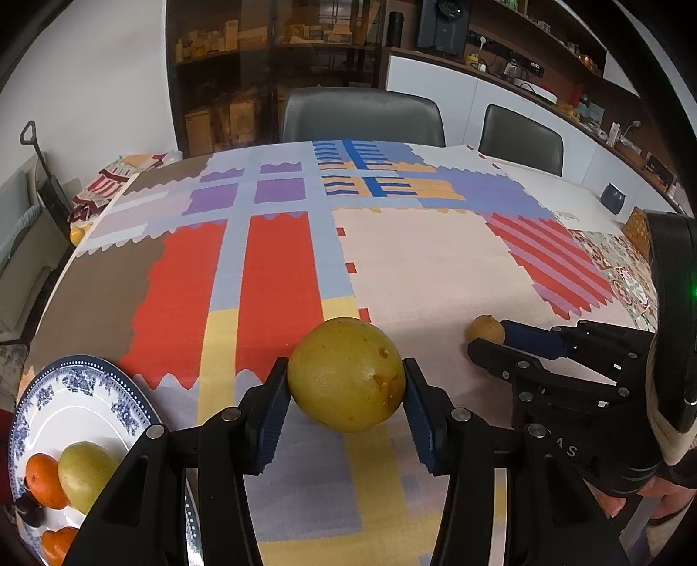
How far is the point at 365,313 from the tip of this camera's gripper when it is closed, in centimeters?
6.7

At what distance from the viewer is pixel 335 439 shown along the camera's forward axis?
133 mm

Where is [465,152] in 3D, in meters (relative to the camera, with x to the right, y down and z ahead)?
(0.273, -0.327, 0.501)

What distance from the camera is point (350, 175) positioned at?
343mm

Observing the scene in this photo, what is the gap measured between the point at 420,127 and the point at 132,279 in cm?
60.3

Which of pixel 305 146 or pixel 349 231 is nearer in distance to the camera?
pixel 349 231

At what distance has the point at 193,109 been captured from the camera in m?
0.806

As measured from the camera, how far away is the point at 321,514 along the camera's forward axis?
104 millimetres

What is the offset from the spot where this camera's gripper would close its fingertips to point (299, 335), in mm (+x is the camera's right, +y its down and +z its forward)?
(-30, -8, 45)

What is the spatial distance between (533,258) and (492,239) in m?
0.058

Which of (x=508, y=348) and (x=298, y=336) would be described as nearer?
(x=508, y=348)

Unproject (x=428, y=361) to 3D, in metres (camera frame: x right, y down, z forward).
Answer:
(0.056, 0.043, 0.169)

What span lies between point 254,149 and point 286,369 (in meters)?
0.438

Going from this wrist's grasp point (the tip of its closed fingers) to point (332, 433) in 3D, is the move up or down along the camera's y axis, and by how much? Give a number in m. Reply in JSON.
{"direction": "down", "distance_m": 0.041}

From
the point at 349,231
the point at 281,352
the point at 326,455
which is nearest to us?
the point at 326,455

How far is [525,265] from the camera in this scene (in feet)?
0.813

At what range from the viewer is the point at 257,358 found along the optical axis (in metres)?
0.162

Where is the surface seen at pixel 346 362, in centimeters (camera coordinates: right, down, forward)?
(0.1, 2.3, 9.4)

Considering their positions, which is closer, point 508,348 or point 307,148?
point 508,348

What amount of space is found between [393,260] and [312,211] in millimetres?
105

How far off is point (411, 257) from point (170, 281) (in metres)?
0.217

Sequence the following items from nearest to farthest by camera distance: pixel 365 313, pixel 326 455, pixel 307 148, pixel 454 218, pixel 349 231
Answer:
pixel 326 455 < pixel 365 313 < pixel 349 231 < pixel 454 218 < pixel 307 148

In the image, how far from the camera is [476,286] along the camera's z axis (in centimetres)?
21.9

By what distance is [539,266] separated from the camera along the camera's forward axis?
250mm

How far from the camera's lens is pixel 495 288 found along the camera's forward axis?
219 mm

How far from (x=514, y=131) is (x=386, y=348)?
0.909m

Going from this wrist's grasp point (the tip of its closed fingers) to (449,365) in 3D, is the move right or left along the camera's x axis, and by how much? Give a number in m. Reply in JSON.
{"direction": "right", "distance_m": 0.071}
